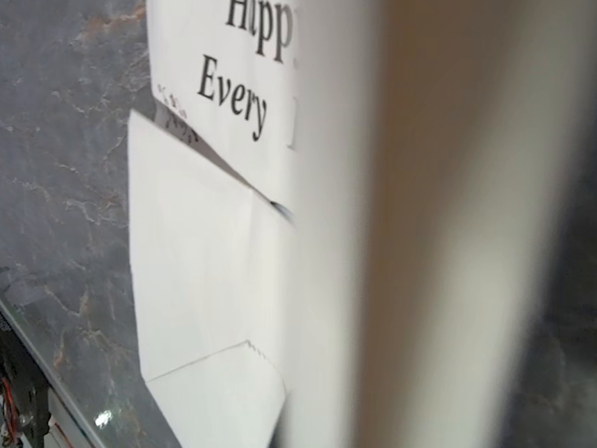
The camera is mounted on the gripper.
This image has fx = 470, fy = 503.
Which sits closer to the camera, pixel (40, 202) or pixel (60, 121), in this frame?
Pixel (60, 121)
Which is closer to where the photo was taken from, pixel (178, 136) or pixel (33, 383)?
Pixel (178, 136)
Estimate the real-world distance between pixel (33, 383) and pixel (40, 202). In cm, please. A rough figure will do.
15cm
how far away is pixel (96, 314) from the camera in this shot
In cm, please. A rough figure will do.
30cm
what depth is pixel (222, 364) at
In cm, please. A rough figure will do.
20cm
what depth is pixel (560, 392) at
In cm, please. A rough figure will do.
12cm
